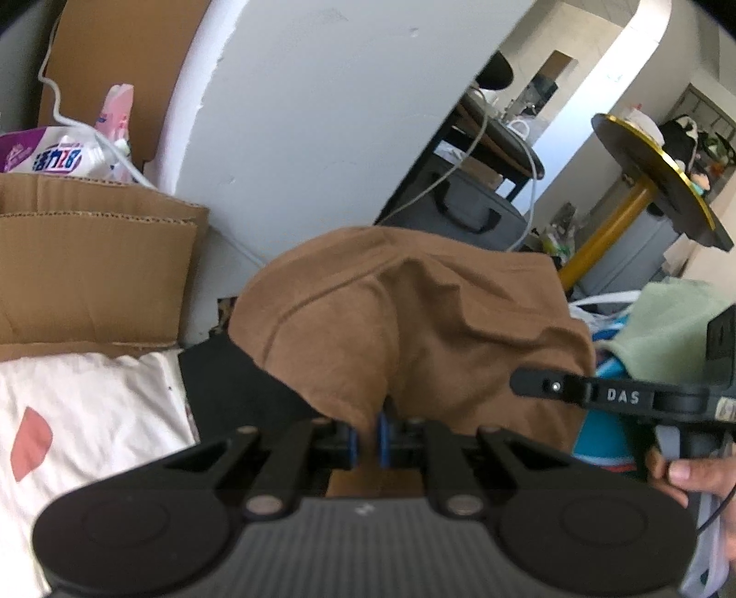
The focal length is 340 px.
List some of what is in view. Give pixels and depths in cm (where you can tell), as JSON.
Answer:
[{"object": "cardboard box", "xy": [97, 258], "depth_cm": 22.1}, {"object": "purple-and-white packet", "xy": [51, 154]}, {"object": "dark cloth", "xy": [230, 387]}, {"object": "brown garment", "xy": [405, 322]}, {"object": "white cloth", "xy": [88, 414], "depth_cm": 25.7}, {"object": "white cable", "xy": [92, 134]}]

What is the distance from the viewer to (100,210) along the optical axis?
0.679 ft

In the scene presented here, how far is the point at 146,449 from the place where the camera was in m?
0.27

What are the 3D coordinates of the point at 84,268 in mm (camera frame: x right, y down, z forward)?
(-252, -45, 221)

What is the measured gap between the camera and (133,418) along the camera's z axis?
282 mm

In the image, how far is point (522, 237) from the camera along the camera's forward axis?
0.66 meters

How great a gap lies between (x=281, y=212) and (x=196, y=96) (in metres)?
0.15

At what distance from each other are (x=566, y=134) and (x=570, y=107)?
0.551 feet

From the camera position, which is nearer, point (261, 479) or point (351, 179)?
point (261, 479)

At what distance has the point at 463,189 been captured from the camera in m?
0.61

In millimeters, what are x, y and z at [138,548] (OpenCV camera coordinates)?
(-40, 39, 39)

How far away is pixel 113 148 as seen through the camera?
221mm

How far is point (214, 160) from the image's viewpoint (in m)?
0.24

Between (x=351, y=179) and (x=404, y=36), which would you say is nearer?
(x=404, y=36)

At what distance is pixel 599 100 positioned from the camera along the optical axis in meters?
1.21

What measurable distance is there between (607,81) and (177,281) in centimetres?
208.6

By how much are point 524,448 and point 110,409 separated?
0.37 metres

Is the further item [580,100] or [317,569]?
[580,100]
